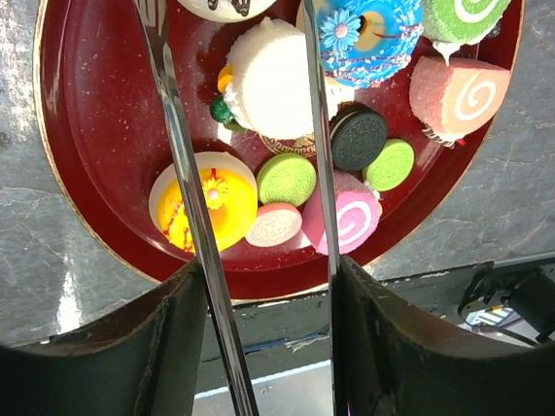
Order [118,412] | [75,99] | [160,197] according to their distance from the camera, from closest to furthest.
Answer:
[118,412]
[75,99]
[160,197]

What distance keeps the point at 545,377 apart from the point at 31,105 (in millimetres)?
231

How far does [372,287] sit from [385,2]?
0.510 feet

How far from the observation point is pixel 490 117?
10.66 inches

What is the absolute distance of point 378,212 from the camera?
0.282 m

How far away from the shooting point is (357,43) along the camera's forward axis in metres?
0.210

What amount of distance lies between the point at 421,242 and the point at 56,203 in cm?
33.0

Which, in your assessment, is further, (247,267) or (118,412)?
(247,267)

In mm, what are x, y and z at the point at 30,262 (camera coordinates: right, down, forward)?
(-160, 36, 243)

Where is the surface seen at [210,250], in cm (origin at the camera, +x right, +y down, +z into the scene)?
(-2.2, 1.4, 12.3)

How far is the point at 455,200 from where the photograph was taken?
375 mm

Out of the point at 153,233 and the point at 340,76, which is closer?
the point at 340,76

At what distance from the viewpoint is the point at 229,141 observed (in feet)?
0.798

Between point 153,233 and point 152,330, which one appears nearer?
point 152,330

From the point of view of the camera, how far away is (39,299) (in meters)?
0.260

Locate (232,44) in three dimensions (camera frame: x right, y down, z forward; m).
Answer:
(-0.025, -0.090, 0.211)

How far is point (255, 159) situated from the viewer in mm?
258

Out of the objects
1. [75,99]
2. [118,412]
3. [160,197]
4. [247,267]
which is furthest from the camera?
[247,267]

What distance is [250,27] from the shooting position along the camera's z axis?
8.25 inches

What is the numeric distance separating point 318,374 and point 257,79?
389 millimetres

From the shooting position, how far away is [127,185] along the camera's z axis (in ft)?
0.769

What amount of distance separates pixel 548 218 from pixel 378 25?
398mm

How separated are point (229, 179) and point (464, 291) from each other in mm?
394
